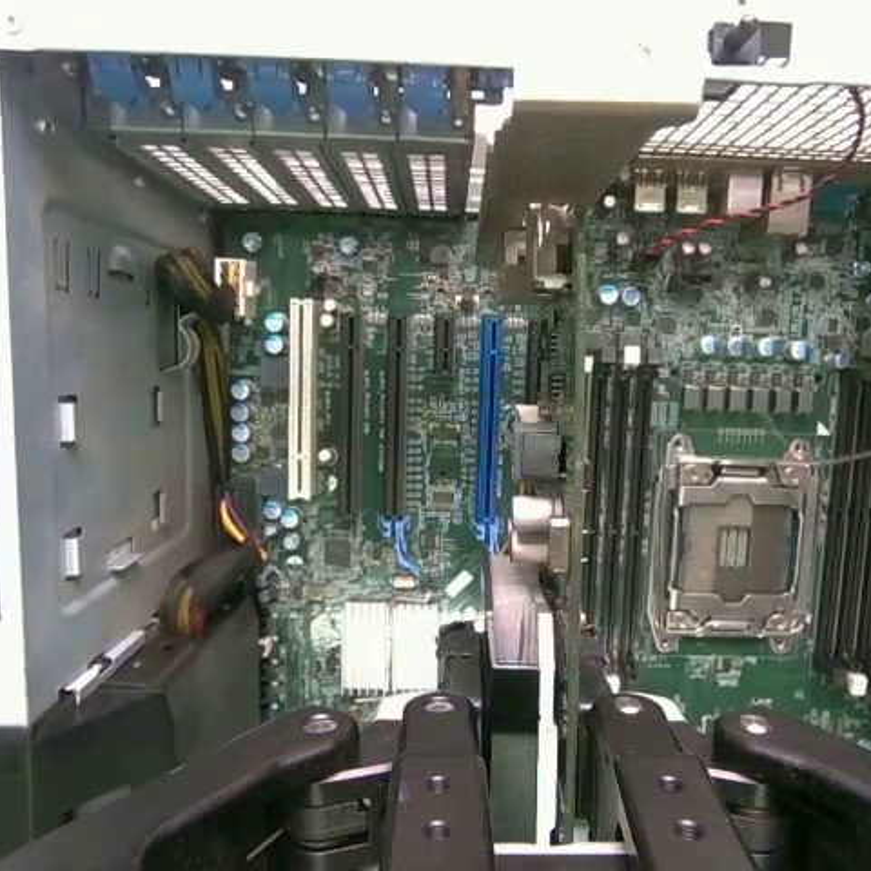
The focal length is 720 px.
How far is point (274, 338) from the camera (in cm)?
30.6
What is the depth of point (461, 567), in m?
0.328
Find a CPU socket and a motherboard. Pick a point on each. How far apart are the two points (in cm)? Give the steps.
CPU socket: at (735, 518), depth ~ 32.8 cm
Motherboard: at (730, 358), depth ~ 32.1 cm
Offset in the image plane ~ 7.3 cm
Depth offset = 32.8 - 32.1 = 0.7 cm
Straight-line distance = sqrt(offset in the image plane**2 + depth offset**2) = sqrt(7.3**2 + 0.7**2) = 7.3 cm
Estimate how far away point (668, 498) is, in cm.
32.7
